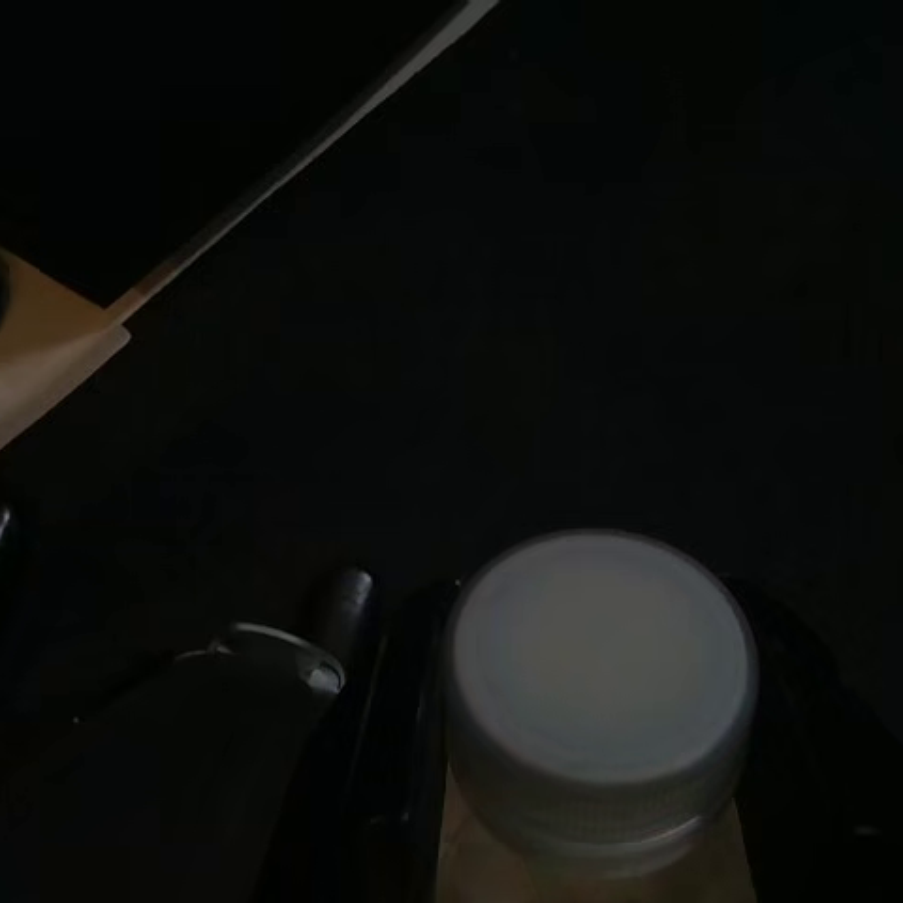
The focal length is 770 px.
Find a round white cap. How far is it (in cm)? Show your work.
Location: (601, 661)
Opposite edges: (446, 703), (755, 703)
Apparent size = 755 − 446 = 309 px
Actual size ≈ 3.1 cm
Depth = focal length × actual size / apparent size = 770 × 3.1 / 309 = 7.7 cm
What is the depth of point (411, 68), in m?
0.588
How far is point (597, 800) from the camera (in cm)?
7.1
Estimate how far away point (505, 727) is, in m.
0.074
